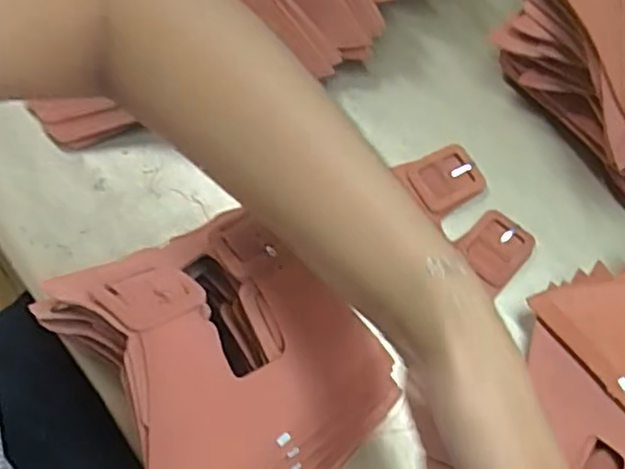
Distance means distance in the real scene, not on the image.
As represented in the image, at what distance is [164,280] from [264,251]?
5.5cm

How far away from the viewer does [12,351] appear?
475 millimetres

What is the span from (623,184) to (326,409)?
0.29 meters

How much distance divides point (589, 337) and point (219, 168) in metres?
0.28

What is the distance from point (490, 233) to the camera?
478 mm

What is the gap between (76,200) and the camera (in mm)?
528

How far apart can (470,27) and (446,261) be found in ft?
1.27

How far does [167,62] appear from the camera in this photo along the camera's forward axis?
0.26 metres

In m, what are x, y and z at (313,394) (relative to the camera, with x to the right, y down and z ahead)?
(0.001, 0.093, 0.362)

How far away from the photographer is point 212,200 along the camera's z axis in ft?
1.72

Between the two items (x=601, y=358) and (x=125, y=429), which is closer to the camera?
(x=601, y=358)

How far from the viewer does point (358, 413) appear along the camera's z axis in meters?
0.39

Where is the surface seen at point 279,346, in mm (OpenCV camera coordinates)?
(-17, 63, 358)

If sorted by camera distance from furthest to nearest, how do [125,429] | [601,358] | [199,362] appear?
[125,429]
[601,358]
[199,362]

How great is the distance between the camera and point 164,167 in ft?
1.76

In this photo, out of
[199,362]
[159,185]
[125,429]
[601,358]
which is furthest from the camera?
[159,185]

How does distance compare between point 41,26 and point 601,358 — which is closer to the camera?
point 41,26

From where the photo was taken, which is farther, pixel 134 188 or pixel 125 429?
pixel 134 188

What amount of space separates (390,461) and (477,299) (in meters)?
0.23

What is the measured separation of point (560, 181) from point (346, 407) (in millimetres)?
258

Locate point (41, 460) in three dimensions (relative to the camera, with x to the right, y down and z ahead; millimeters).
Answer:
(-183, 157, 454)

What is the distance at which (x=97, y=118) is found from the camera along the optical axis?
0.54m

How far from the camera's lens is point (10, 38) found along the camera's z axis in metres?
0.25
